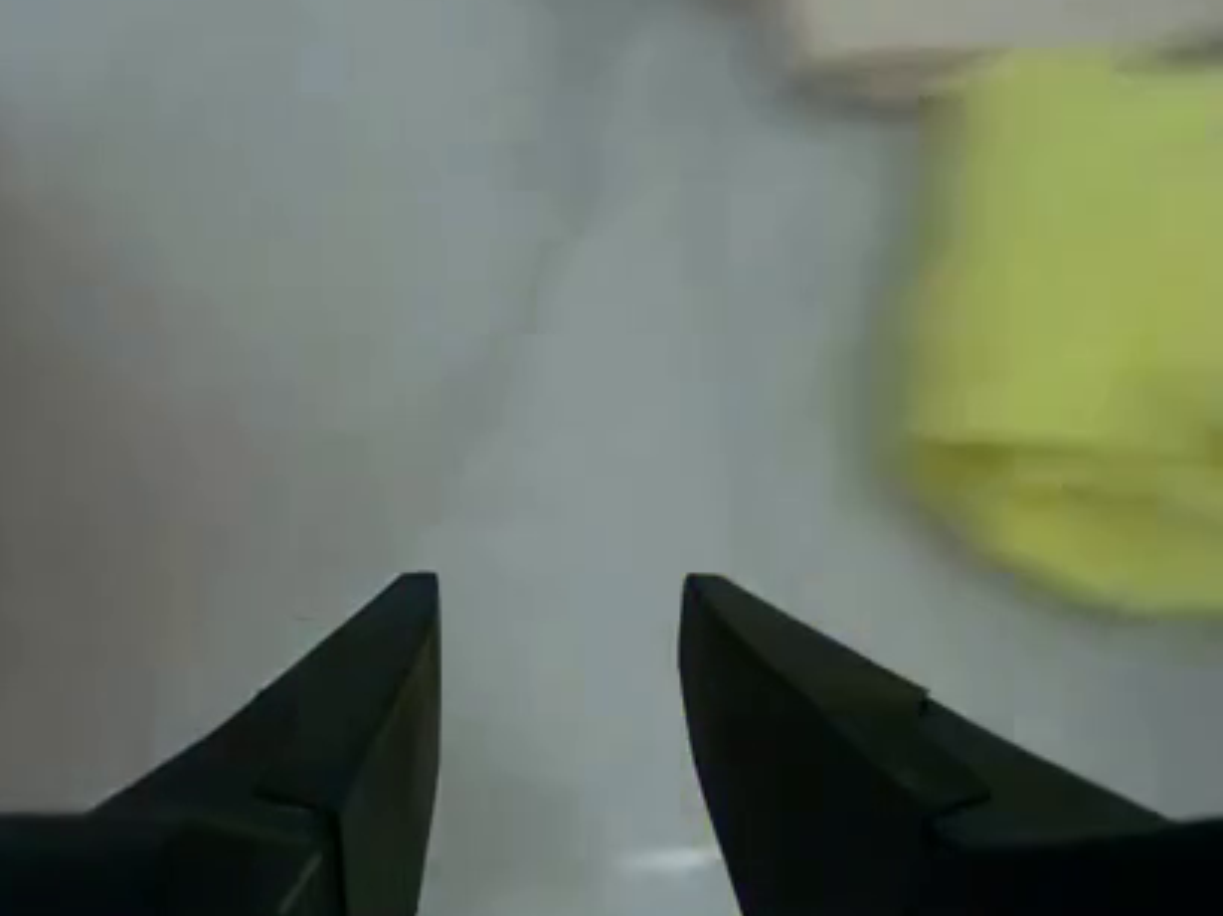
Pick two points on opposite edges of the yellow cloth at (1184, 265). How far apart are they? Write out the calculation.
Physical size ≈ 20.1 cm
Edge pixels: (1165, 610), (1196, 68)
Size in the image = √((1196 - 1165)² + (610 - 68)²) = 543 px
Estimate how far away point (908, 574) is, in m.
0.343
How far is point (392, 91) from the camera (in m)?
0.396
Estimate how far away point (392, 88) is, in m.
0.396
